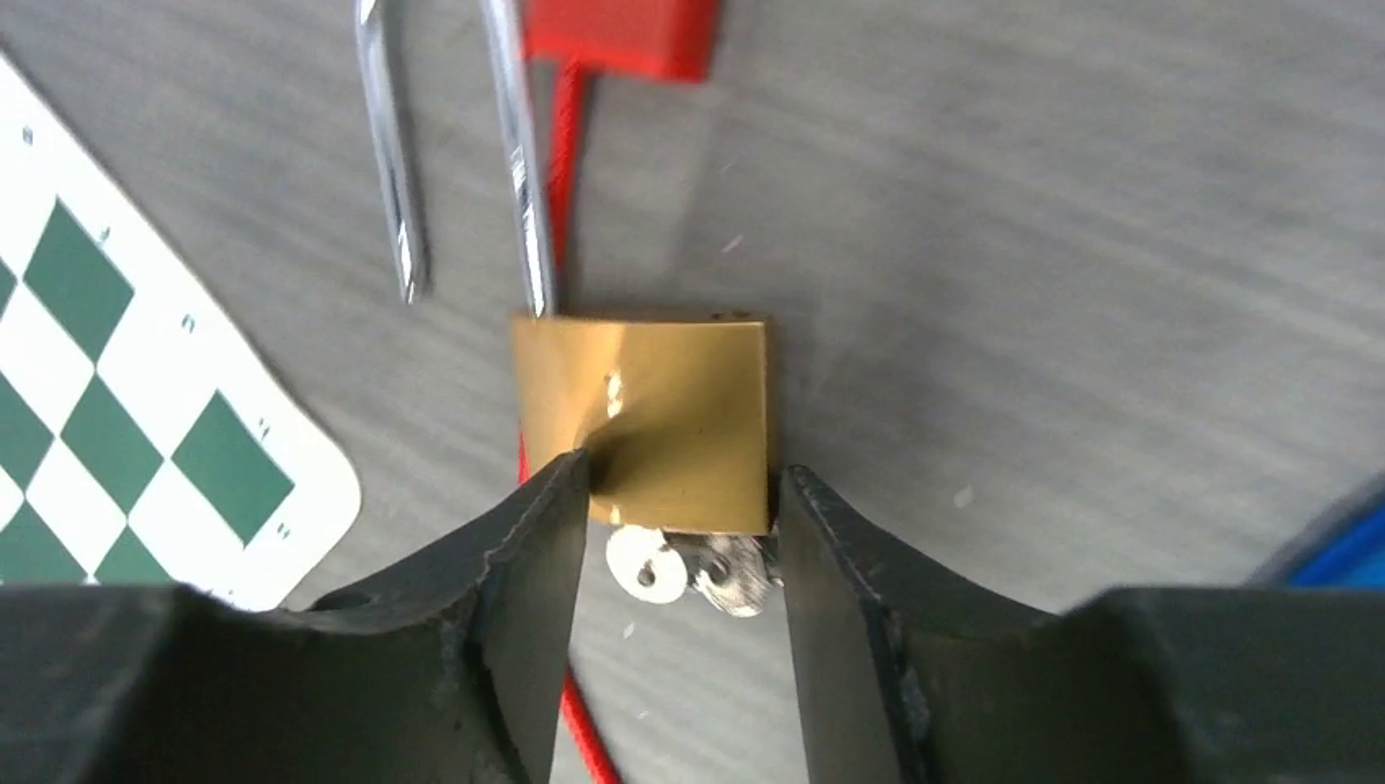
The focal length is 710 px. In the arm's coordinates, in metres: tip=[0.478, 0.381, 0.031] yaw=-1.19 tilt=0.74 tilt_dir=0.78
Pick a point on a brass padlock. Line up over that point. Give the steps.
Brass padlock: pixel (642, 391)
Going straight down, the gripper lands at: (681, 473)
Error right in the image ≈ -0.006 m
Error up in the image ≈ 0.018 m
Image right, in the arm's axes = (cos(yaw), sin(yaw)) = (cos(-1.19), sin(-1.19)) = (0.372, -0.928)
Image up, in the arm's axes = (-sin(yaw), cos(yaw)) = (0.928, 0.372)
Move = error right × image right + error up × image up = -0.006 × (0.372, -0.928) + 0.018 × (0.928, 0.372) = (0.014, 0.012) m
Target = tip + move = (0.478, 0.381) + (0.014, 0.012) = (0.492, 0.393) m
Length of the move = √(0.014² + 0.012²) = 0.018 m
Lined up before moving (within 0.02 m)? 0.018 < 0.02, so yes
